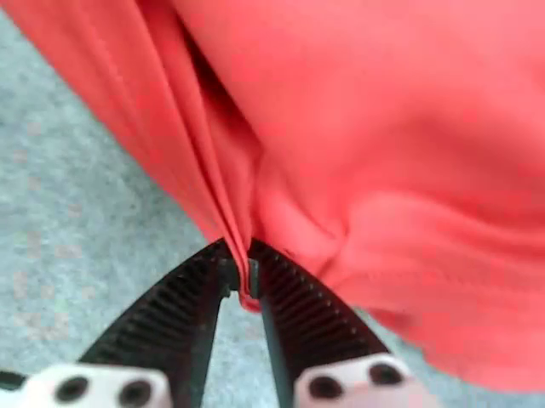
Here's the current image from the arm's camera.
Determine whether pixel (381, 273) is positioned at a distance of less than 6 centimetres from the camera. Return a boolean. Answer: false
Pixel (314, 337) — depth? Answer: The picture puts pixel (314, 337) at a depth of 9 centimetres.
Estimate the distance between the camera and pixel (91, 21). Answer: Pixel (91, 21) is at a depth of 9 centimetres.
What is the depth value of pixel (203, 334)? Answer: The picture puts pixel (203, 334) at a depth of 10 centimetres.
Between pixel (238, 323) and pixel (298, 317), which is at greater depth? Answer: Measured from the camera, the farther of pixel (238, 323) and pixel (298, 317) is pixel (238, 323).
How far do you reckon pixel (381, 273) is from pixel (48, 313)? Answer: The distance of pixel (381, 273) from pixel (48, 313) is about 13 centimetres.
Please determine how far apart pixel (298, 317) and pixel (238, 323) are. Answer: The vector from pixel (298, 317) to pixel (238, 323) has a length of 6 centimetres.
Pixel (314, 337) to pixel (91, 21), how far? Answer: distance from pixel (314, 337) to pixel (91, 21) is roughly 9 centimetres
